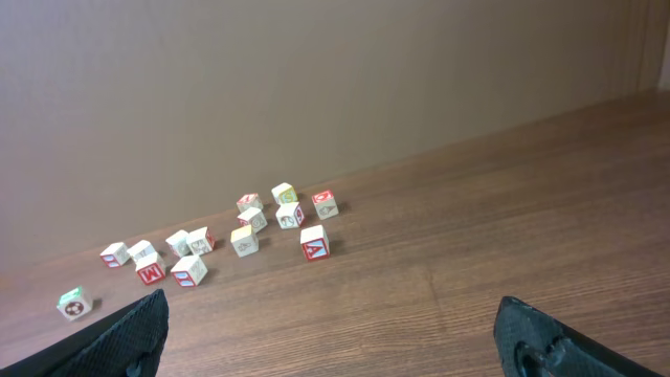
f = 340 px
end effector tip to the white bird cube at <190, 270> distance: 0.409m.
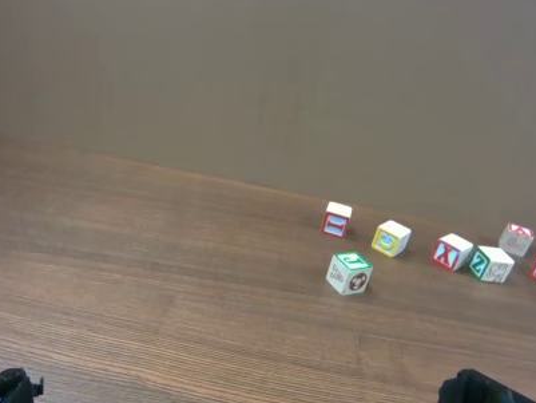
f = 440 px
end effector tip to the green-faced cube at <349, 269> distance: 0.334m.
